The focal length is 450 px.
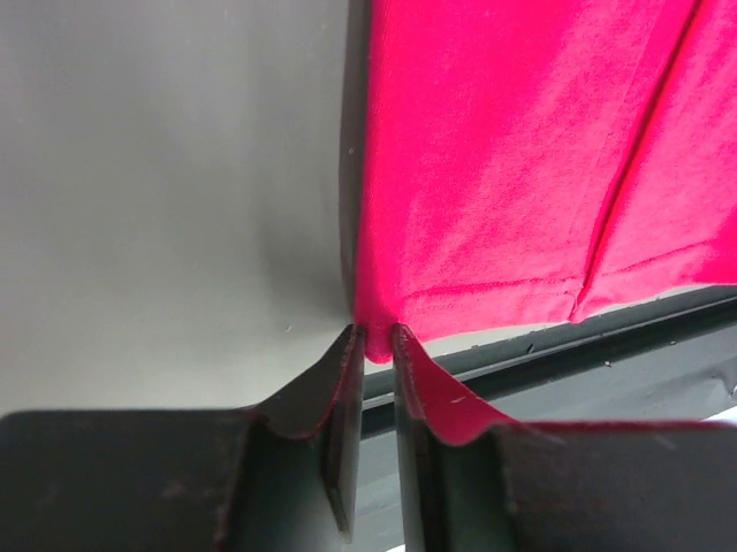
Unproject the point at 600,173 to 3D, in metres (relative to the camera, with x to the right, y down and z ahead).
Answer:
(0.075, -0.035, 0.148)

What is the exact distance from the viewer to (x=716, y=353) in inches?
11.84

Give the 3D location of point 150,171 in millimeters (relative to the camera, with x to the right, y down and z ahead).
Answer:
(-52, -24, 103)

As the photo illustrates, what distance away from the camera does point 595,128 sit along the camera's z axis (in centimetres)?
13.7

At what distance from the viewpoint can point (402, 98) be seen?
108mm

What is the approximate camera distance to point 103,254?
0.110 metres

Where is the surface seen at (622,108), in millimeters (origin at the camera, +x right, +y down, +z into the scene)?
(76, -52, 137)

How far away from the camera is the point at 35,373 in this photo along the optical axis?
0.122 metres

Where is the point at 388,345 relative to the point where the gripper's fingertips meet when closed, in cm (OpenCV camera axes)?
(0.4, 0.4, 0.3)

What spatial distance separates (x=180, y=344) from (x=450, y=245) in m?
0.088

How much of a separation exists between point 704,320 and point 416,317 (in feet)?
0.774

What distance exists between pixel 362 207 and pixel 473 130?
0.120ft

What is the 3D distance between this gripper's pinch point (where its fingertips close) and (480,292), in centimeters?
4.0

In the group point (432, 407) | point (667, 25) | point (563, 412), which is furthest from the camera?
point (563, 412)

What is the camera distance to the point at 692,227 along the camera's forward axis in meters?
0.190

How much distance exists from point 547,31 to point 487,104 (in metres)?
0.022

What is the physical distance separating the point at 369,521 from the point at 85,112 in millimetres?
231

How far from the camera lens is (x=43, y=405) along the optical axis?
129mm

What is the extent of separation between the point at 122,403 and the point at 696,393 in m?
0.367

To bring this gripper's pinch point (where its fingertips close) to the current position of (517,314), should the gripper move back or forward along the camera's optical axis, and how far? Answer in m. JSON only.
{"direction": "forward", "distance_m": 0.022}

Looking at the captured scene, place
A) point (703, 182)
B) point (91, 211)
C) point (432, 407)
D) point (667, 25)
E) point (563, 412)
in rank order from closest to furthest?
point (432, 407) → point (91, 211) → point (667, 25) → point (703, 182) → point (563, 412)

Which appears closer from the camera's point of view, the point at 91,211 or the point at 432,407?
the point at 432,407

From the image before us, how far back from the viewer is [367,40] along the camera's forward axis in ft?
0.341

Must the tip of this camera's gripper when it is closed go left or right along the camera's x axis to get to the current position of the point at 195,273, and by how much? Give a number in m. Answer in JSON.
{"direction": "left", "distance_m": 0.050}

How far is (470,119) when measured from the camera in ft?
0.390

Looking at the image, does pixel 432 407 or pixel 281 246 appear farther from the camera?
pixel 281 246
